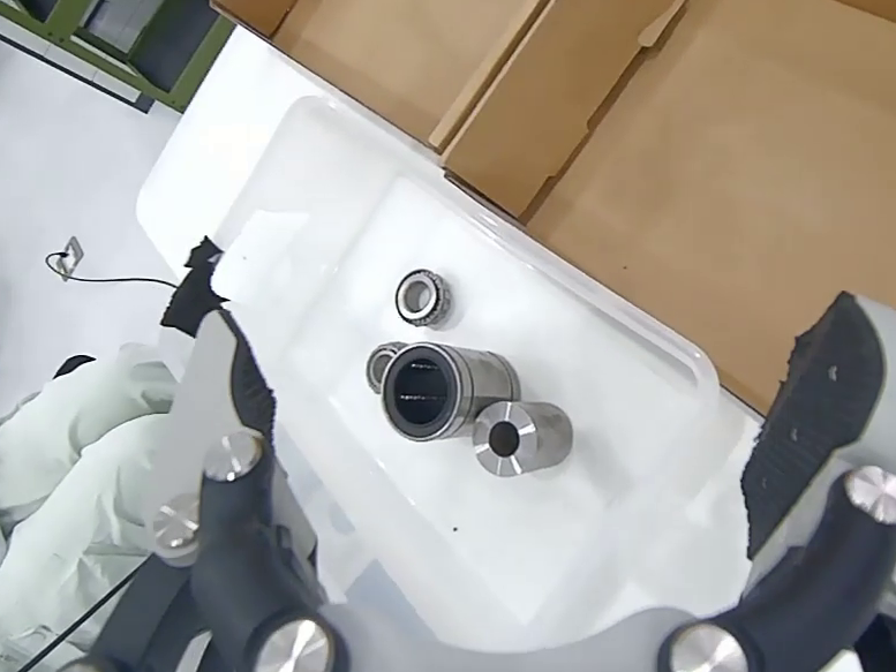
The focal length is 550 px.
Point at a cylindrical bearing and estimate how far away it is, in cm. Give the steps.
Position in the image: (435, 391)
Endpoints: (382, 392), (519, 392)
Apparent span = 519 - 382 = 137 px
Real span ≈ 7.8 cm
Distance = focal length * real span / apparent span = 550 * 7.8 / 137 = 31.3 cm
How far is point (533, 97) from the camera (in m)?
0.310
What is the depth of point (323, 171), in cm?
36.7
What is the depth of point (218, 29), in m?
1.398
